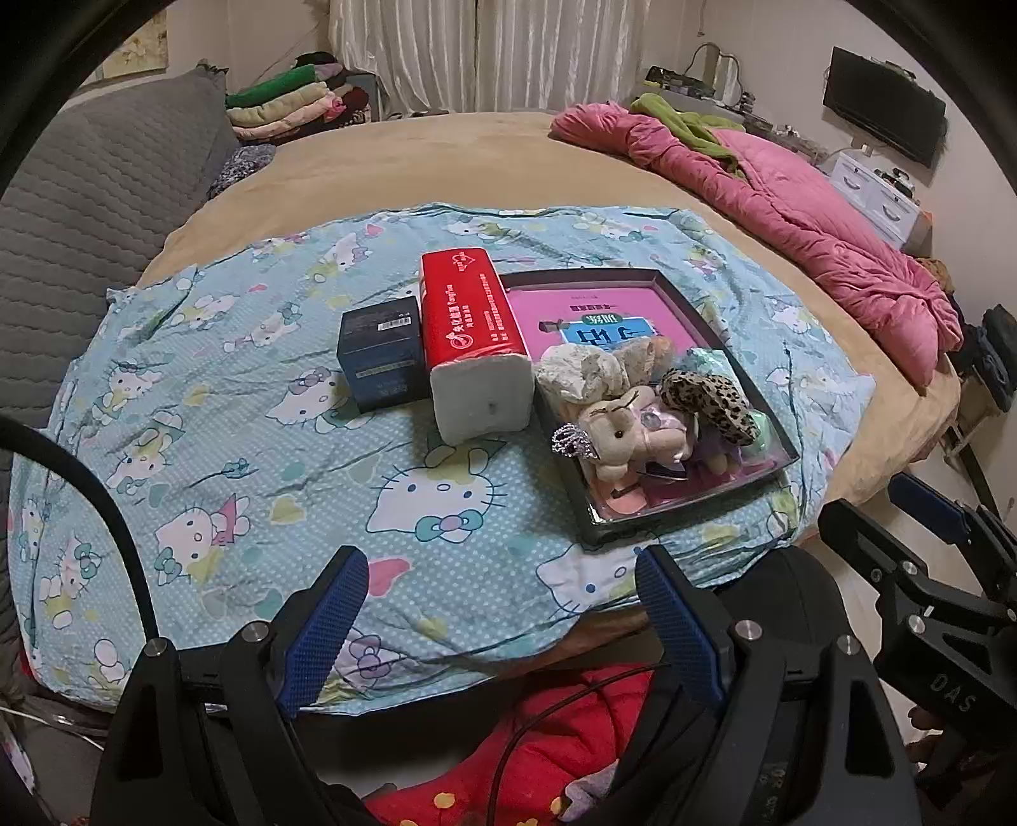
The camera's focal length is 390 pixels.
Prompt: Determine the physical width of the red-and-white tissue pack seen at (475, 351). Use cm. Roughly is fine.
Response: Around 7 cm, I'd say.

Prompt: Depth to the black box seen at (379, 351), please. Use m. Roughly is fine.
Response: It's roughly 0.31 m from the lens.

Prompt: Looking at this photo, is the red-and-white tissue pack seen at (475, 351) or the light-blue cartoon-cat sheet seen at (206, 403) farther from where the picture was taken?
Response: The light-blue cartoon-cat sheet, by depth.

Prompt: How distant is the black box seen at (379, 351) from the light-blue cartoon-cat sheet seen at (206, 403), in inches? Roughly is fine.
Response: Roughly 9 in.

